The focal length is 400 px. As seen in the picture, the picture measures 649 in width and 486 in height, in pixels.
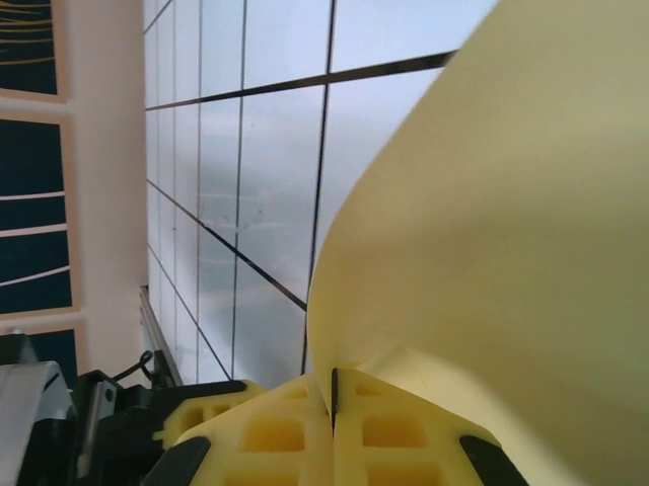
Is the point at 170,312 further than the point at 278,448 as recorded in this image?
Yes

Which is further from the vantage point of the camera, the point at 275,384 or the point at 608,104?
the point at 275,384

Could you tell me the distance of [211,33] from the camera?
0.288 meters

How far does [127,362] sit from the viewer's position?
77.5cm

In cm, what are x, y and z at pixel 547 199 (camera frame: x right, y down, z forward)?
(4.8, -1.0, 8.5)

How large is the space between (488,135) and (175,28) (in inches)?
15.19

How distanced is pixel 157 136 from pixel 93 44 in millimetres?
253

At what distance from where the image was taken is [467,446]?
0.062 metres

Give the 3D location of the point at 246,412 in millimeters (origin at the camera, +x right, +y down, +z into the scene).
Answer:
(-14, 30, 72)

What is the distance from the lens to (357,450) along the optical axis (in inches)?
2.38

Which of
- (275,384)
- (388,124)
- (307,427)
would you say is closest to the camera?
(307,427)

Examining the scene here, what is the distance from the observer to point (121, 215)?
2.271ft

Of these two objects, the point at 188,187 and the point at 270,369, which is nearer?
the point at 270,369

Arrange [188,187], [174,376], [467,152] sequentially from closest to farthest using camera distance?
[467,152]
[188,187]
[174,376]

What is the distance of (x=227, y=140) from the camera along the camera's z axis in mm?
269

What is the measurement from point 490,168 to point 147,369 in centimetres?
58.9

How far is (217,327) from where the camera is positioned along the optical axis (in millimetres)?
318

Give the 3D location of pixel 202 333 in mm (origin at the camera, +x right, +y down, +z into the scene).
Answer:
(-110, 78, 362)

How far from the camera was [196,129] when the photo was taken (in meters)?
0.338

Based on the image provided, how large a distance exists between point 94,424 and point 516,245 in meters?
0.170

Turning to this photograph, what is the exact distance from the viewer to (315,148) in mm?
172

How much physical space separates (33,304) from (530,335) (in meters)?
0.788

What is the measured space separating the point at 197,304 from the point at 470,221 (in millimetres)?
316
